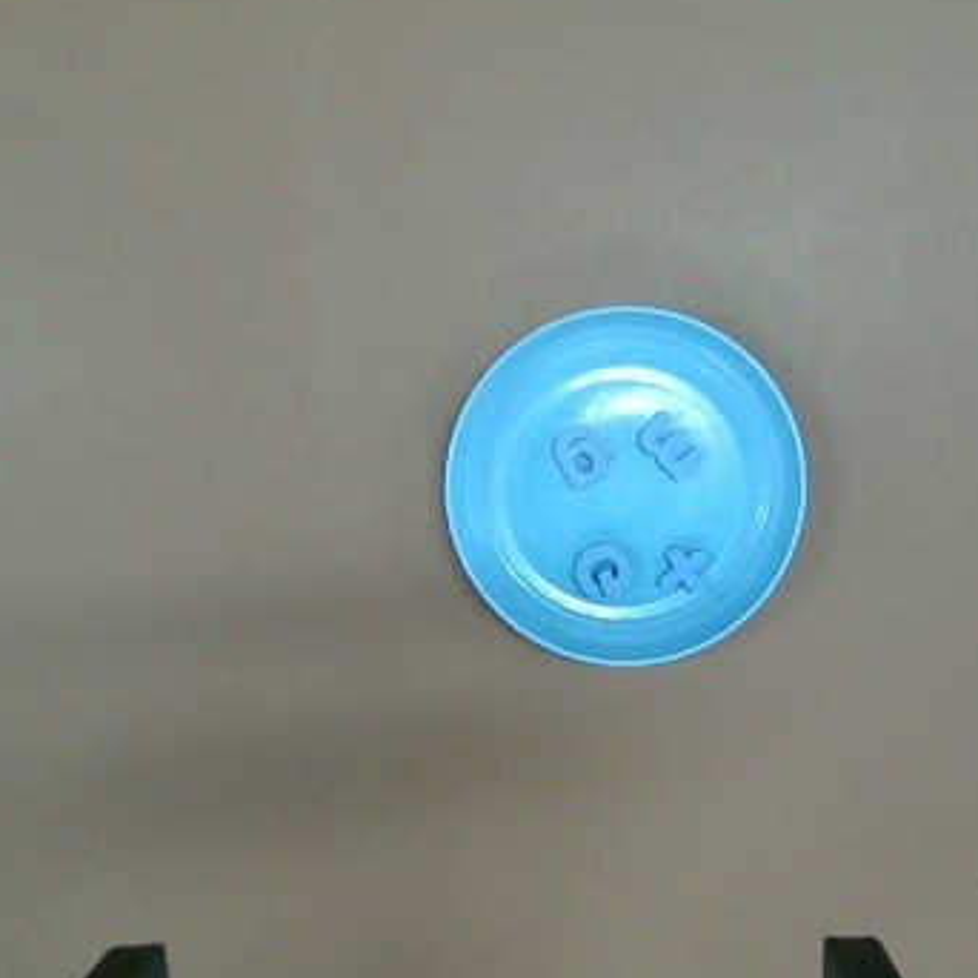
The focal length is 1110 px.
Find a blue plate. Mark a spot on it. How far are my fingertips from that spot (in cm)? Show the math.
Where the fingertips would meet: pixel (497, 959), depth ≈ 16.4 cm
Blue plate: pixel (624, 493), depth ≈ 62.6 cm
Ahead = object depth - fingertip depth = 62.6 - 16.4 = 46.2 cm
Right of the fingertips ≈ 4.2 cm
Down from the fingertips ≈ -9.5 cm
Total distance = sqrt(ahead^2 + right^2 + down^2) = sqrt(46.2^2 + 4.2^2 + (-9.5)^2) = 47.4 cm
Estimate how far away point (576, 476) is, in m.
0.625
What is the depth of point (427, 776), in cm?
65.7
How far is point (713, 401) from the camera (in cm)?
61.7
